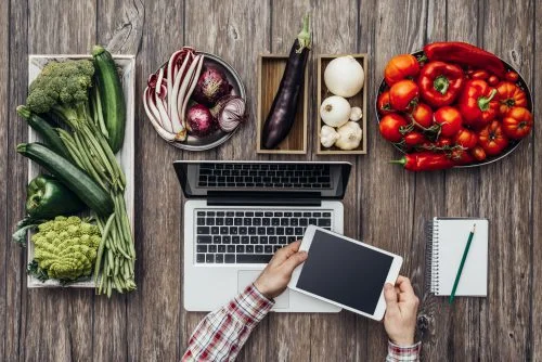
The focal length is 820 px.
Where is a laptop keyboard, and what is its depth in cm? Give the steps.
Pixel: (250, 233)
Endpoints: (196, 242), (331, 220)
Span in pixels = √((331 − 196)² + (242 − 220)²) = 137 px
Physical span ≈ 27.3 cm
Distance = focal length × physical span ÷ span in pixels = 820 × 27.3 ÷ 137 = 163.4 cm
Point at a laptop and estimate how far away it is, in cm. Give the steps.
Pixel: (252, 223)
Endpoints: (184, 271), (347, 163)
Span in pixels = √((347 − 184)² + (271 − 163)²) = 196 px
Physical span ≈ 39.2 cm
Distance = focal length × physical span ÷ span in pixels = 820 × 39.2 ÷ 196 = 164.0 cm
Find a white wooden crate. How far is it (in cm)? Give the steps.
Pixel: (120, 156)
Endpoints: (68, 286), (114, 56)
Span in pixels = √((114 − 68)² + (286 − 56)²) = 235 px
Physical span ≈ 47.5 cm
Distance = focal length × physical span ÷ span in pixels = 820 × 47.5 ÷ 235 = 165.7 cm
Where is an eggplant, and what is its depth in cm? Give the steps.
Pixel: (287, 91)
Endpoints: (270, 149), (308, 15)
Span in pixels = √((308 − 270)² + (149 − 15)²) = 139 px
Physical span ≈ 27.4 cm
Distance = focal length × physical span ÷ span in pixels = 820 × 27.4 ÷ 139 = 161.6 cm
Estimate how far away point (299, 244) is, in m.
1.624
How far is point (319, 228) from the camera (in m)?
1.623
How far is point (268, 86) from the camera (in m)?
1.664
